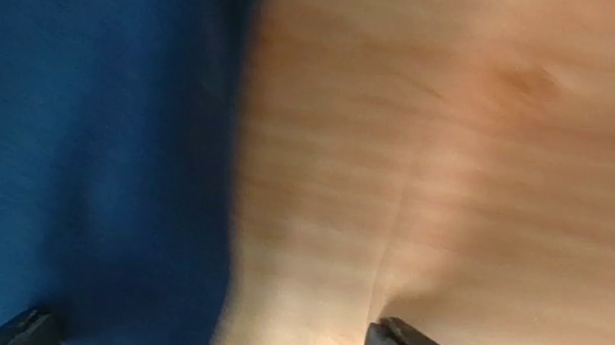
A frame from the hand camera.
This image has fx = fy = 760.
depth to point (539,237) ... 13.8 centimetres
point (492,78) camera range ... 13.0 centimetres
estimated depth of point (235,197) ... 15.0 centimetres
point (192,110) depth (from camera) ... 13.7 centimetres
